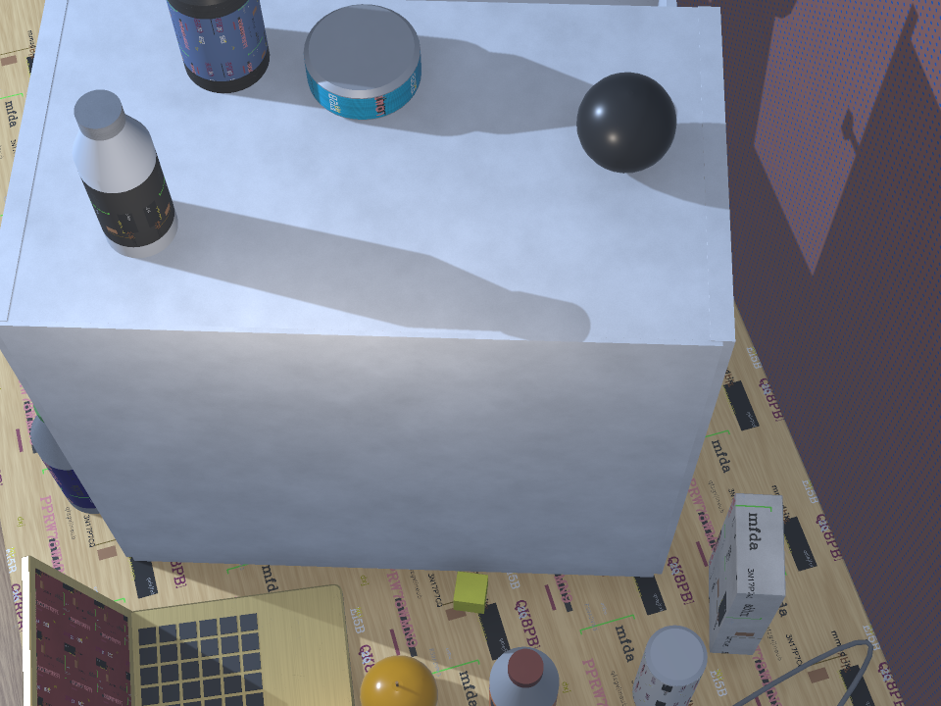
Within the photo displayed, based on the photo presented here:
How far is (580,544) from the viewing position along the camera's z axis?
1.43 meters

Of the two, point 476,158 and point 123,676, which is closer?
point 476,158

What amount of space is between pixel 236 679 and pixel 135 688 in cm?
9.3

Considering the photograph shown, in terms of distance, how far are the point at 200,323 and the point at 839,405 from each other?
929 millimetres

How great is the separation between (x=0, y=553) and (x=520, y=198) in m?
1.34

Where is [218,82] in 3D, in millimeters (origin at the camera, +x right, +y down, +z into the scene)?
(-185, -198, 1152)

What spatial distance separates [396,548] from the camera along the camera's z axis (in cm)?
145.7

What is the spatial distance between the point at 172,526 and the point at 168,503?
0.06 metres

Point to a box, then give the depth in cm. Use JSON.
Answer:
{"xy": [746, 574], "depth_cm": 131.7}

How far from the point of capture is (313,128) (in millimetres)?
1149

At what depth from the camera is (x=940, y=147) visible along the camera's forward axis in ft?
4.47

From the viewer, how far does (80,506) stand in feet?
4.99

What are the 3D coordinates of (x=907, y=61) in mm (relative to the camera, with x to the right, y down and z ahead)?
(384, -257, 1382)

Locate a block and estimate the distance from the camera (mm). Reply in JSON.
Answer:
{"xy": [470, 592], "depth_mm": 1468}

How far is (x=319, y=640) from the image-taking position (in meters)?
1.47

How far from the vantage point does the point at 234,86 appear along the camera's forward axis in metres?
1.16

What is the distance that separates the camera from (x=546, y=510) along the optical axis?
1.36m

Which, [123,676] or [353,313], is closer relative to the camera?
[353,313]

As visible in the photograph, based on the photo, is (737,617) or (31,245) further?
(737,617)
